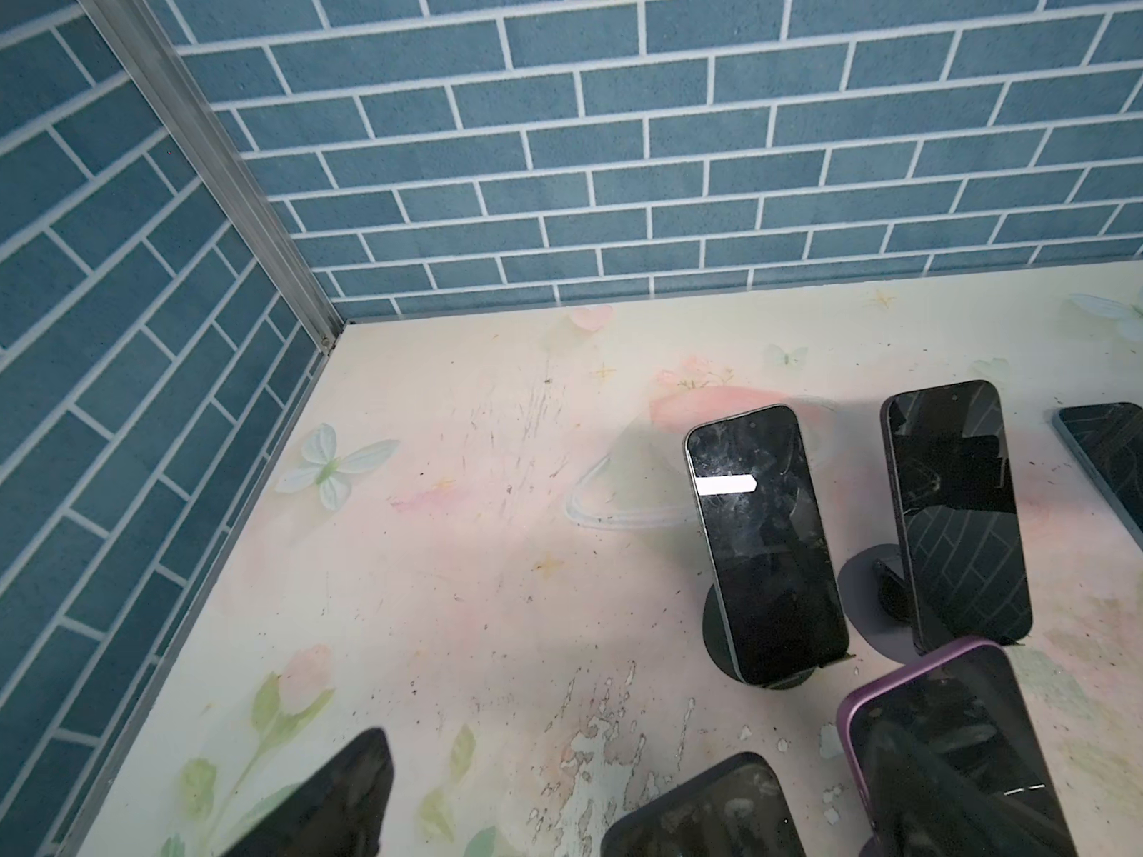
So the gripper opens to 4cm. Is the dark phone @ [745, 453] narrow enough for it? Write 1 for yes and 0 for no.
0
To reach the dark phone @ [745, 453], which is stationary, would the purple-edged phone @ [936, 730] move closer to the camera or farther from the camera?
Farther
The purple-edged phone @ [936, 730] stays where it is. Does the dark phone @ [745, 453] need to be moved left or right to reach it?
Right
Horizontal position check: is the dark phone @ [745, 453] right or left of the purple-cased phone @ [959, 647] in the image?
Left
